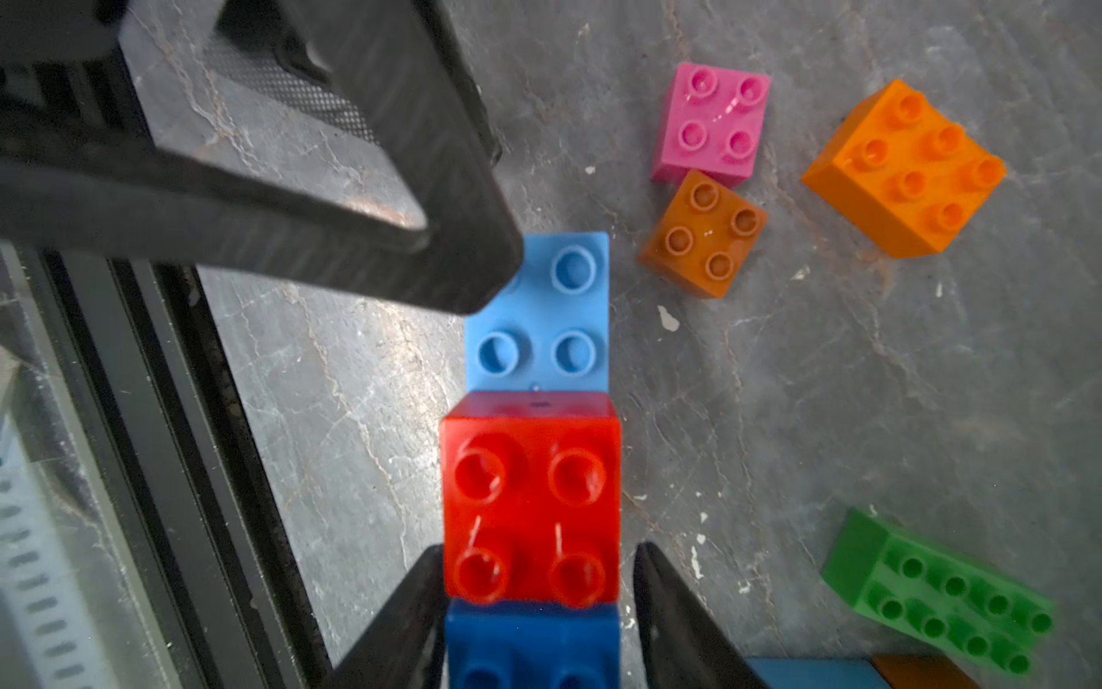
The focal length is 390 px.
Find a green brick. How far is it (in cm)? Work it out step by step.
Pixel: (936, 596)
Edges: (918, 639), (956, 555)
Apparent size = √((956 - 918)² + (639 - 555)²) = 92 px
Actual size ≈ 3.1 cm
Depth = focal length × actual size / apparent size = 390 × 3.1 / 92 = 13.1 cm
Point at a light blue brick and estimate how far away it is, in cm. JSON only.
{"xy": [537, 316], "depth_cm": 8.5}
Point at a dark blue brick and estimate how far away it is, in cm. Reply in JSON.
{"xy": [531, 645], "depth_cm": 7.2}
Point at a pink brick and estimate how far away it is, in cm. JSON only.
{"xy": [709, 125], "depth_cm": 13.2}
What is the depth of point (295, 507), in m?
0.174
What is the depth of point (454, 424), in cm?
7.2
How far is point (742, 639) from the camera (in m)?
0.167
